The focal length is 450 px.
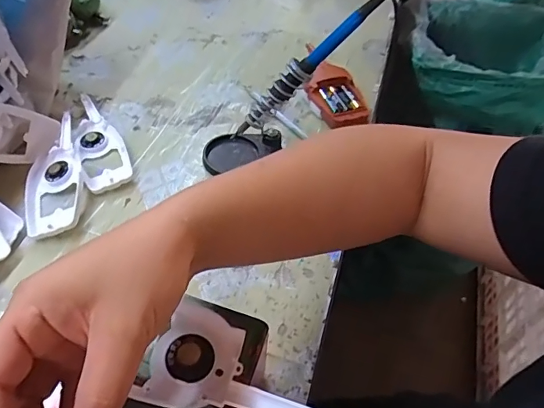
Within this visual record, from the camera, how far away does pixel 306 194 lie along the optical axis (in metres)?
0.300

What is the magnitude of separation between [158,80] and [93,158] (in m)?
0.163

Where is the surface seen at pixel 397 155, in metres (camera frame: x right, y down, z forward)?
(0.087, -0.034, 0.317)

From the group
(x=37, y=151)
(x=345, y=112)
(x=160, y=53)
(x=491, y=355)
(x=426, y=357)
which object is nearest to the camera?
(x=37, y=151)

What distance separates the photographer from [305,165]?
298 mm

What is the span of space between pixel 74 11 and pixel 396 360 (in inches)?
47.02

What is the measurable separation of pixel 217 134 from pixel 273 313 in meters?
0.243

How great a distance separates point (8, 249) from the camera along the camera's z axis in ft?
1.345

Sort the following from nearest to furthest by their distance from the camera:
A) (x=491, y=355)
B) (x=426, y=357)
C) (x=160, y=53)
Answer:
(x=160, y=53), (x=491, y=355), (x=426, y=357)

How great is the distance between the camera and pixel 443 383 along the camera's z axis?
131.5 cm

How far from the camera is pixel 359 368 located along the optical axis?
136.5cm

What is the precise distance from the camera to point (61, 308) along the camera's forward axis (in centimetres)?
19.4

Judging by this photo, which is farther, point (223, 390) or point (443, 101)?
point (443, 101)

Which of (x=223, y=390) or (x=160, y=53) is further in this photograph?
(x=160, y=53)

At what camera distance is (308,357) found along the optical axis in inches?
14.88

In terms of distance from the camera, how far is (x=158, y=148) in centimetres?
53.0

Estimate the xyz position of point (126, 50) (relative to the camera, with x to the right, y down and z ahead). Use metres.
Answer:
(-0.222, -0.233, 0.669)

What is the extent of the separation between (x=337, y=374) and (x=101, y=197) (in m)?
1.092

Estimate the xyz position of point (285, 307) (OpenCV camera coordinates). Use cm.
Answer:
(1.1, 9.2, 40.6)

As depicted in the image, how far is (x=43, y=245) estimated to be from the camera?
433 millimetres

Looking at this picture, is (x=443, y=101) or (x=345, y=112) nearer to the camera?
(x=345, y=112)

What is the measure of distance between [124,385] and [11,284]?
278 mm

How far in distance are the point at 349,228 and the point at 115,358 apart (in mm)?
182
